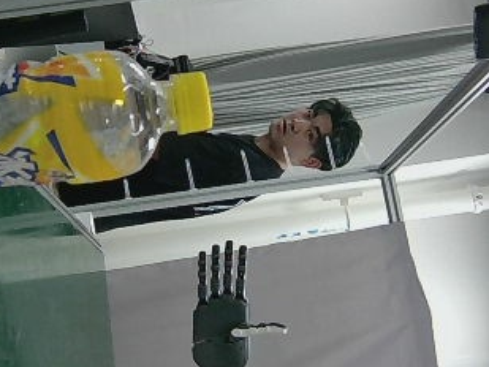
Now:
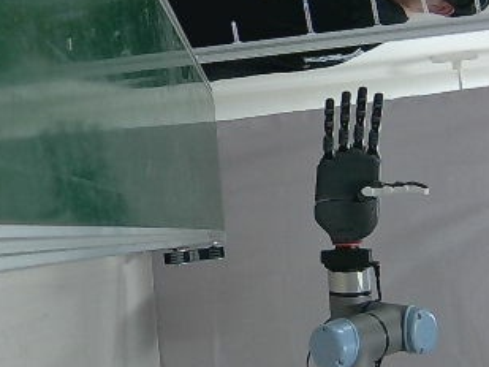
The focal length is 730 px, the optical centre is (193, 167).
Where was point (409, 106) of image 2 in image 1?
[281, 251]
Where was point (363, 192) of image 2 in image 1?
[232, 333]
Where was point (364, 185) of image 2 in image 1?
[233, 327]
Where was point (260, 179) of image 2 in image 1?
[152, 321]
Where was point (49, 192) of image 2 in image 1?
out of view
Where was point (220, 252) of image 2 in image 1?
out of view
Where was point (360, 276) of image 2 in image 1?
out of view
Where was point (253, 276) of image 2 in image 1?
out of view
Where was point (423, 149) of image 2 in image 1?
[294, 289]
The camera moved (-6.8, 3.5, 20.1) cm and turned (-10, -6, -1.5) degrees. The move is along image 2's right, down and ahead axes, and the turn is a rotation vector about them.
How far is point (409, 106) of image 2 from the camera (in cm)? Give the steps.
In image 1: (281, 251)
Lens distortion: small
With the camera's turn undone = (281, 251) rotated by (10, 6, 1.5) degrees = (359, 127)
Shift in x = 359 - 409 = -50 px
Pixels from centre = 359 - 193 = 166 px
Depth = (focal length * move right - pixels from centre * move ahead) / shift = (730 * (-6.8) - 166 * 20.1) / (-50) = (-4964 - 3336.6) / (-50) = -8300.6 / (-50) = 166.0 cm
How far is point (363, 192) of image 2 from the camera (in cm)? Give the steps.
In image 1: (232, 333)
Lens distortion: small
With the camera's turn undone = (232, 333) rotated by (10, 6, 1.5) degrees = (305, 206)
Shift in x = 305 - 363 = -58 px
Pixels from centre = 305 - 193 = 112 px
Depth = (focal length * move right - pixels from centre * move ahead) / shift = (730 * (-6.8) - 112 * 20.1) / (-58) = (-4964 - 2251.2) / (-58) = -7215.2 / (-58) = 124.4 cm
